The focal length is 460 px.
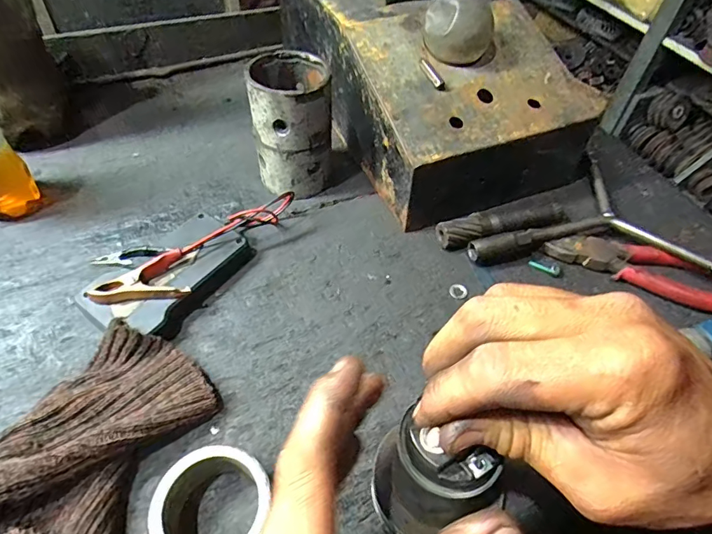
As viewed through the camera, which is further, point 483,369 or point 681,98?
point 681,98

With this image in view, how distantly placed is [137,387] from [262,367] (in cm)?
7.9

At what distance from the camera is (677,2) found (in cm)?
104.7

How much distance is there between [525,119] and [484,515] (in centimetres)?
30.6

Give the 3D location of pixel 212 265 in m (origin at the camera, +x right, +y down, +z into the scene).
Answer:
(-0.109, -0.001, 0.350)

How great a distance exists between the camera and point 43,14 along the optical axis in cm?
52.1

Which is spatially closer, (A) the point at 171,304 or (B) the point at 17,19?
(A) the point at 171,304

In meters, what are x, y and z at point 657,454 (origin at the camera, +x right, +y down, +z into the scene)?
(0.097, 0.060, 0.148)

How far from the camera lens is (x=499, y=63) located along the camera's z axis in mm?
404

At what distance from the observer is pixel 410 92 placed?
1.231 ft

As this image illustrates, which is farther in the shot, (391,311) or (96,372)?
(391,311)

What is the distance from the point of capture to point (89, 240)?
38.8 centimetres

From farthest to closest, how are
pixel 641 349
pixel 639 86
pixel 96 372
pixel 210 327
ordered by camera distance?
pixel 639 86
pixel 210 327
pixel 96 372
pixel 641 349

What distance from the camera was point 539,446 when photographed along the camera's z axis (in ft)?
0.57

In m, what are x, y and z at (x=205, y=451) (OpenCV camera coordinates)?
(-0.084, 0.102, 0.256)

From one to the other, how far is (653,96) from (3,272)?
1397mm

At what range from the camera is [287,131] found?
371mm

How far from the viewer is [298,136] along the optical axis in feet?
1.23

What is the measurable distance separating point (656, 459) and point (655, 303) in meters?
0.27

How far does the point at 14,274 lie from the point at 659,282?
511 mm

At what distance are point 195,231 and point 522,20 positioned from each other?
35.2 cm

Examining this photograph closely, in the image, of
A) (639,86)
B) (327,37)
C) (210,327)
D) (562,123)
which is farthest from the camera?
(639,86)

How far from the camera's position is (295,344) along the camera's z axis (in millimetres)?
333
